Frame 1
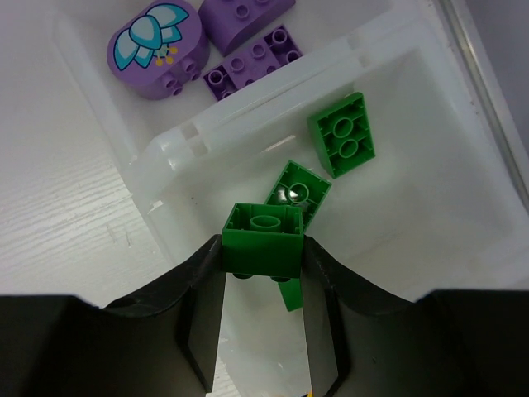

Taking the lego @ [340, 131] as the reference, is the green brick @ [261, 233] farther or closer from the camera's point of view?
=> closer
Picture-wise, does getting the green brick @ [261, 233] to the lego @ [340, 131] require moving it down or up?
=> up
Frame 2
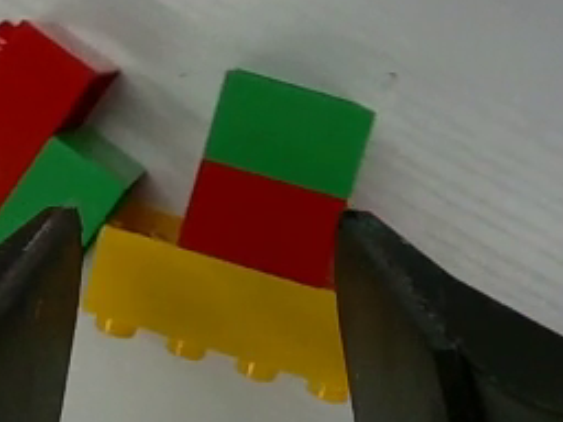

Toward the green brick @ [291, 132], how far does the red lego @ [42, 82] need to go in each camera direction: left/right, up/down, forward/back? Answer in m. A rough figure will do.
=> right: 0.05, down: 0.01, back: 0.00
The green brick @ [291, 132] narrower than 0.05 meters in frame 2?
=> Yes.
